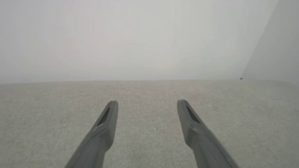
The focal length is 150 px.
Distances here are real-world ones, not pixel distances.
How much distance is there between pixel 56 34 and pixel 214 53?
560 millimetres

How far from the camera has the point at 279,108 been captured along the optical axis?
0.321 m

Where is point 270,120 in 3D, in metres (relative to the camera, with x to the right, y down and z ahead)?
(0.229, 0.069, 0.278)

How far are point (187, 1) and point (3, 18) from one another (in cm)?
51.0

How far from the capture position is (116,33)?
45.2 cm

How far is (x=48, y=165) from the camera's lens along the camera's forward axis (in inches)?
6.46

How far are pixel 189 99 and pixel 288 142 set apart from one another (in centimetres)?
17.3

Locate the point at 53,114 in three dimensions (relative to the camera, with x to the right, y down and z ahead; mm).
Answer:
(-153, 48, 233)

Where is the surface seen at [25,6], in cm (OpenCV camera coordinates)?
(-30.9, -19.3, 34.9)

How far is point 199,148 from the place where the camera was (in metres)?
0.073

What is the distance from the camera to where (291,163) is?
7.90 inches

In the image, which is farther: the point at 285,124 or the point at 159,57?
the point at 159,57

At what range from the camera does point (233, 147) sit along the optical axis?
0.700 ft

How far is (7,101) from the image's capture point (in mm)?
253

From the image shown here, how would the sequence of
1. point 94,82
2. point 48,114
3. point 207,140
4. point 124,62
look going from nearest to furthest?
point 207,140
point 48,114
point 94,82
point 124,62

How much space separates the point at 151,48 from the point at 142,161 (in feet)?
1.296

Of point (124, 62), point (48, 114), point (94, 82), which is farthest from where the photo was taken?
point (124, 62)

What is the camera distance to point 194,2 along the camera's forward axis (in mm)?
471

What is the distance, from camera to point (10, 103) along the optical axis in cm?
24.6

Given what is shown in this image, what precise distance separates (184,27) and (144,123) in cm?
39.5

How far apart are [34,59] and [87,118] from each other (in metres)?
0.328

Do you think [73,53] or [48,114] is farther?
[73,53]

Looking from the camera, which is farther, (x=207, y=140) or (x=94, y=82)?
(x=94, y=82)
